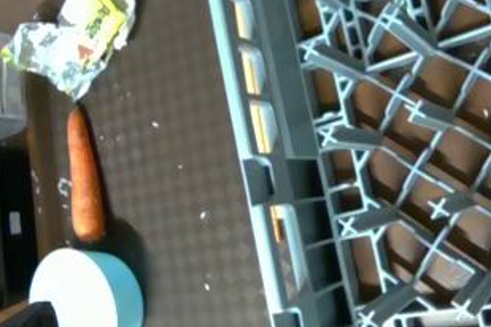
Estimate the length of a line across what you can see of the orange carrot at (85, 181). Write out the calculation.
Real size ≈ 13.5 cm
Endpoints: (82, 109), (89, 241)
Apparent size = √((89 - 82)² + (241 - 109)²) = 132 px
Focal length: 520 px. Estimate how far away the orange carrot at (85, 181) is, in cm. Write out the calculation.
Depth = focal length × real size / apparent size = 520 × 13.5 / 132 = 53.2 cm
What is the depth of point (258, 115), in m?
0.350
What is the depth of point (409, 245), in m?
0.367
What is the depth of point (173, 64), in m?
0.476
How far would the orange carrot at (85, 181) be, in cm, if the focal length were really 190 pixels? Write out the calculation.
Depth = focal length × real size / apparent size = 190 × 13.5 / 132 = 19.4 cm
